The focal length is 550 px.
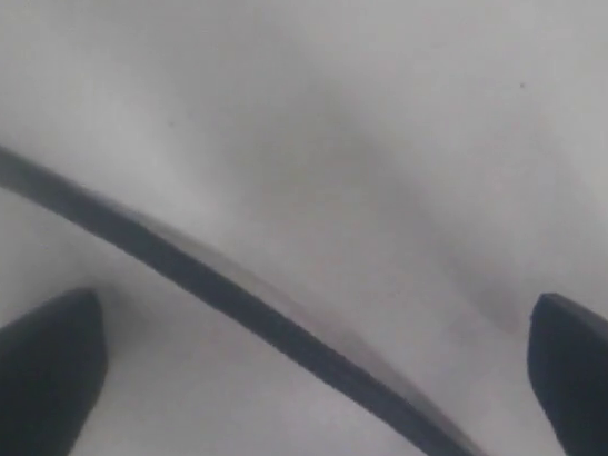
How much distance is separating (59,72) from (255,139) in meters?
0.045

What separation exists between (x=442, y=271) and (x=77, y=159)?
0.089 m

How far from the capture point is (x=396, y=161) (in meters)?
0.129

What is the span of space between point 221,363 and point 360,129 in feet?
0.211

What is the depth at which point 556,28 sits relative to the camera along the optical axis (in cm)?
12.7

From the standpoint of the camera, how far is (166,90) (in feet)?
0.400

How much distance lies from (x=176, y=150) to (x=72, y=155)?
2.2 centimetres

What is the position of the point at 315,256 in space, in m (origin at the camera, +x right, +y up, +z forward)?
(0.003, -0.007, 0.131)

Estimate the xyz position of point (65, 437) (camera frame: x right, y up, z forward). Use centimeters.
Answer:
(-4.6, -4.0, 11.0)

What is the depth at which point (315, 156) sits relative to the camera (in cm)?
12.8

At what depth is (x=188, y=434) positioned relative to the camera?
13.6 cm

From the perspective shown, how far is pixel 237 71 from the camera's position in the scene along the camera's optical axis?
0.402ft

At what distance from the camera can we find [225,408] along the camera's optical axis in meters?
0.135

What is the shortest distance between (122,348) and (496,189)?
0.316 ft

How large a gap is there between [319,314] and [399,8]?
0.244ft

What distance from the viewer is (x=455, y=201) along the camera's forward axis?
0.433 ft

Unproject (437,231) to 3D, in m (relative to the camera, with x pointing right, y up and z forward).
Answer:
(0.033, -0.001, 0.133)

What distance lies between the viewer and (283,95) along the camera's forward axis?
12.6cm
